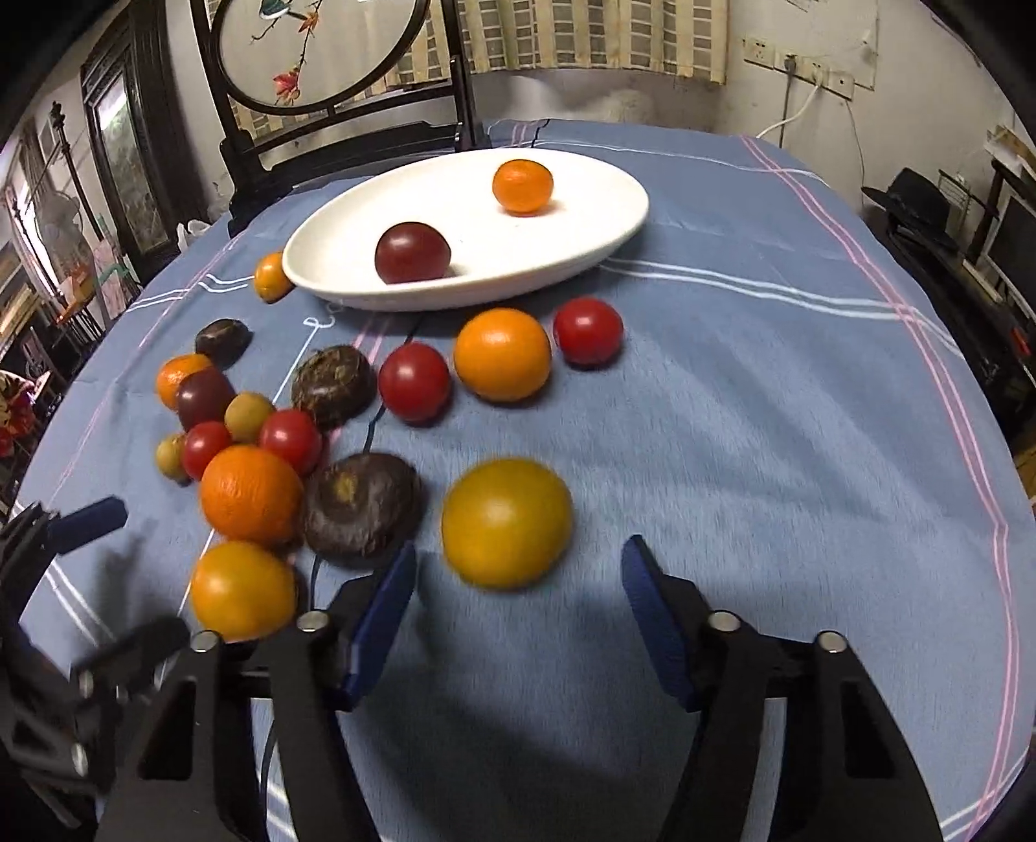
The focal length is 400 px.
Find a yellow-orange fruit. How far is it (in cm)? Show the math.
Location: (507, 521)
Opposite edges: (440, 524), (574, 524)
Size in the image = 574 - 440 = 134 px
True size: about 3.8 cm
Depth = focal length * true size / size in the image = 400 * 3.8 / 134 = 11.3 cm
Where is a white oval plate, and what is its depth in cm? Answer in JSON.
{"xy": [583, 214], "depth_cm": 25.3}
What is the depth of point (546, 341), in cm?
15.0
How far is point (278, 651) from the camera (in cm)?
6.0
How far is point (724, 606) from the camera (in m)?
0.109
